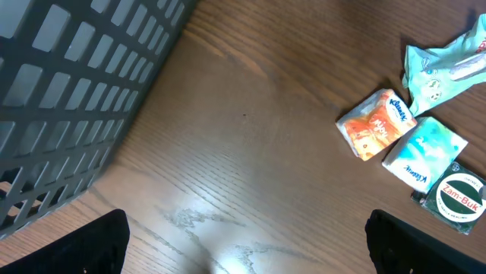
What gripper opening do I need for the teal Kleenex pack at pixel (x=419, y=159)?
It measures about 2.9 inches.
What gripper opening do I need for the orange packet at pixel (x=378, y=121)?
It measures about 3.0 inches.
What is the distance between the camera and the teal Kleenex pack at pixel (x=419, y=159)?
Looks like 10.7 inches.
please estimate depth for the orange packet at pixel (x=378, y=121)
10.7 inches from the camera.
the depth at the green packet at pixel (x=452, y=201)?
10.9 inches from the camera.
